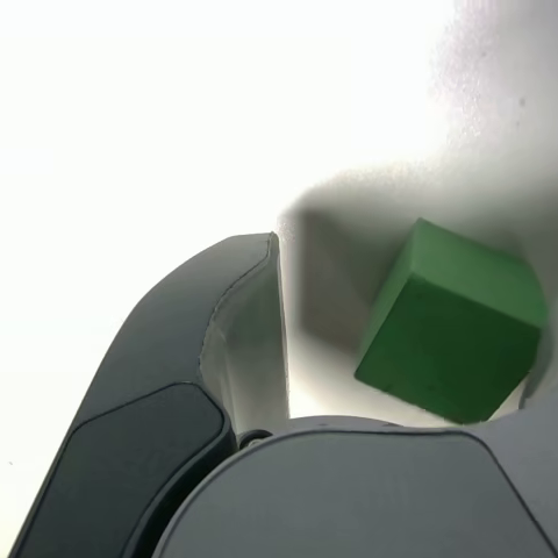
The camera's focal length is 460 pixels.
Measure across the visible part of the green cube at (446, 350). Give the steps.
Actual span: about 5.4 cm
Opposite edges: (421, 407), (492, 249)
Span in the image = sqrt((492 - 421)^2 + (407 - 249)^2) = 173 px
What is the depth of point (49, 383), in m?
0.258
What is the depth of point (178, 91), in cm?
15.3
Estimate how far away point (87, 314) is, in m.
0.220
